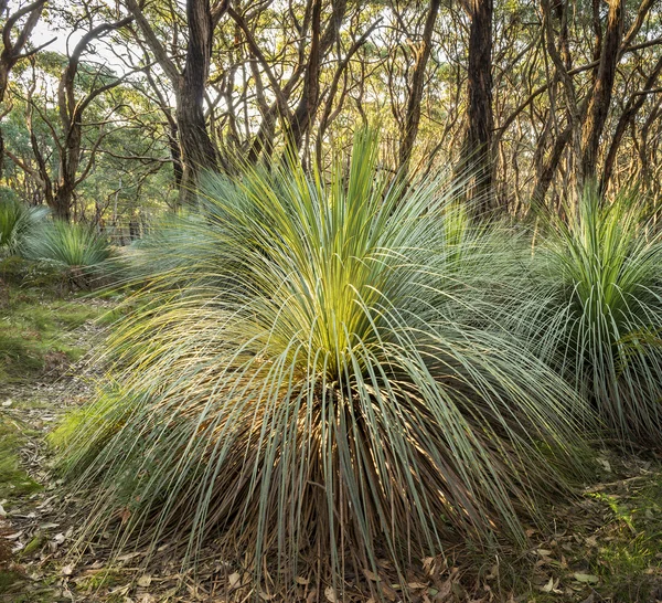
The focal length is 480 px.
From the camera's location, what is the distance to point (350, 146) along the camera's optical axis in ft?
7.70

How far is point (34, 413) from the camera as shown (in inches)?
112

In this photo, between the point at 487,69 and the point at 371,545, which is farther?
the point at 487,69

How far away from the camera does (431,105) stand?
50.0 feet

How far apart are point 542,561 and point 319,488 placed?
775mm

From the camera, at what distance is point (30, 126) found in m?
12.3

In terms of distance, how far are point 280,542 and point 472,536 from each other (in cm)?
71

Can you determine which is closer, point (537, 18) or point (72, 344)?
point (72, 344)

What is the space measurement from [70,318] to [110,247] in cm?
336

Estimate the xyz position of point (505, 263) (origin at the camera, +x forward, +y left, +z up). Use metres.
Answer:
(2.98, -1.08, 0.24)

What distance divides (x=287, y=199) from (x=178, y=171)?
650cm

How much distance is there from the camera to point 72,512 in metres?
1.94

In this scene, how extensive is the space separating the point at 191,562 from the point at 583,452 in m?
1.65

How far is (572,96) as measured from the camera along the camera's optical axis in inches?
198

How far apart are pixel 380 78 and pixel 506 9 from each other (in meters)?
4.55

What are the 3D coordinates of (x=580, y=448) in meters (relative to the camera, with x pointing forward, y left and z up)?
(2.04, -1.06, -0.63)

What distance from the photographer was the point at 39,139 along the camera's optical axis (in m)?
20.6

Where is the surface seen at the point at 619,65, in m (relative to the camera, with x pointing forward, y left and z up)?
(10.61, -6.37, 5.20)

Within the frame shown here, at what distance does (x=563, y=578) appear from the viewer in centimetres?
154

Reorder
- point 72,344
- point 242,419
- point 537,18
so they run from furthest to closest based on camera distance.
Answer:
point 537,18, point 72,344, point 242,419

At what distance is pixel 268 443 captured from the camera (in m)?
1.54

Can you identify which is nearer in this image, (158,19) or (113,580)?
(113,580)

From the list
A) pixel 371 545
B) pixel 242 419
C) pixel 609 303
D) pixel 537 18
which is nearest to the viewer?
pixel 371 545
